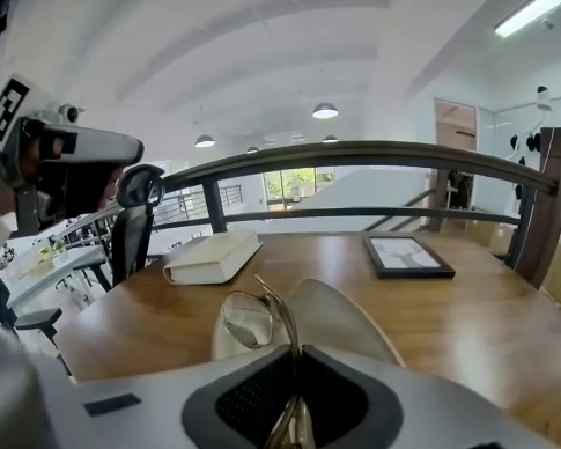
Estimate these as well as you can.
depth of the spot at pixel 274,269 (centimeters)	35
range to the spot at pixel 429,291 (centimeters)	20
the spot at pixel 308,127 z-depth (centimeters)	553
deeper of the spot at pixel 338,221 and the spot at pixel 213,286	spot at pixel 338,221
range to the spot at pixel 381,207 (centimeters)	54
